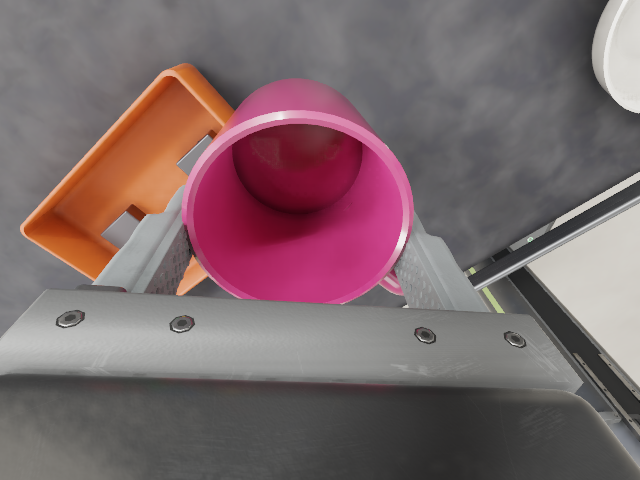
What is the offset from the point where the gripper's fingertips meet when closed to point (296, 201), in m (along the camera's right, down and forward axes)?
(-0.004, -0.011, 0.049)

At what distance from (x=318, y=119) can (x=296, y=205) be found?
0.356 ft

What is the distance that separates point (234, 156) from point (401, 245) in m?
0.111

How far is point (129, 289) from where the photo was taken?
92 millimetres

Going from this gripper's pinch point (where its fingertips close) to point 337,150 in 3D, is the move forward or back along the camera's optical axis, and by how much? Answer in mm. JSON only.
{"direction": "forward", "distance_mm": 33}

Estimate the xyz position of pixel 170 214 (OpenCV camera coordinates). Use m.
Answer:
(-0.055, -0.009, 0.127)

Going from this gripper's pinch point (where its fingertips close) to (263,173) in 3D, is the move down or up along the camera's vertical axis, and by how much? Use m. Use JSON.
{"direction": "up", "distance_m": 0.026}

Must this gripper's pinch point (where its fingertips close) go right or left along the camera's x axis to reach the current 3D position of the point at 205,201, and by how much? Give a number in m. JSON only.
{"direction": "left", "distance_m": 0.037}

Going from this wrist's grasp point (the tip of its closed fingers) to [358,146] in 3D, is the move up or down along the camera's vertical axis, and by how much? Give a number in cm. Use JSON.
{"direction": "up", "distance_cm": 4.0}

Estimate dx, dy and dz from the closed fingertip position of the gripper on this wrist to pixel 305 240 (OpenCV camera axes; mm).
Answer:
(2, 13, 30)

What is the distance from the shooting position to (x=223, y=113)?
28.4cm

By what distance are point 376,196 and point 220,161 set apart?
0.250 ft

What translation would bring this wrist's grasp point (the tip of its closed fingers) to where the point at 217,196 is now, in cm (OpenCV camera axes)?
(-3.7, -0.7, -0.3)

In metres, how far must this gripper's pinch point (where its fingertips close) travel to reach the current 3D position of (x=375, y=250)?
0.040

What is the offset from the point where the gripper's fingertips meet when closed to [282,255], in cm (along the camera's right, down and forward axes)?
(-0.9, 2.1, 1.6)

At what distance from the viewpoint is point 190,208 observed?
122 millimetres

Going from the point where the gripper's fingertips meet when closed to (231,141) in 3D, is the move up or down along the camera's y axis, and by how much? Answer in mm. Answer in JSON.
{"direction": "up", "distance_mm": 19}

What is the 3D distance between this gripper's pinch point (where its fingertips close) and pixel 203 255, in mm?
50

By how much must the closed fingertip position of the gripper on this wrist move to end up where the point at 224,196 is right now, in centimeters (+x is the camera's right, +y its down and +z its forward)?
(-3.7, -0.9, 0.8)

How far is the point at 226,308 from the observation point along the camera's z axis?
0.074 metres
